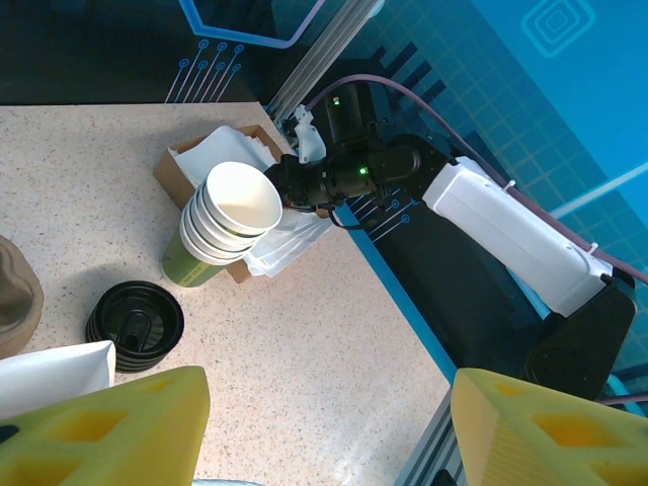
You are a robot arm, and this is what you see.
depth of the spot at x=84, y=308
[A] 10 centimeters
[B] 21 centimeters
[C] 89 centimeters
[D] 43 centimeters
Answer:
D
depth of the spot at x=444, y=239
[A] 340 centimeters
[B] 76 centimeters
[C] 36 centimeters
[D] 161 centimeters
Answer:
B
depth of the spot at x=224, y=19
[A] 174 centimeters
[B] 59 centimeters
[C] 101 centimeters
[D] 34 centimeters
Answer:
B
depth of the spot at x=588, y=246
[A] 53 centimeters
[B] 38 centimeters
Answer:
B
